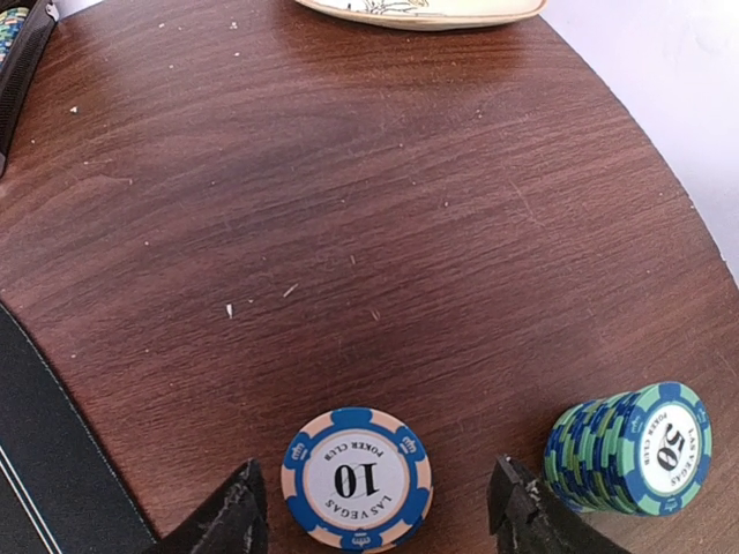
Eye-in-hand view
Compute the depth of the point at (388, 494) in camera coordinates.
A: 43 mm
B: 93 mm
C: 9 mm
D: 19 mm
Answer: B
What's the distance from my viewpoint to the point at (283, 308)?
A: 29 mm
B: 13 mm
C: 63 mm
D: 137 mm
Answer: D
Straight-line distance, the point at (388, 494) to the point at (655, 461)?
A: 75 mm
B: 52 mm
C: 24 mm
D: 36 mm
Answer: A
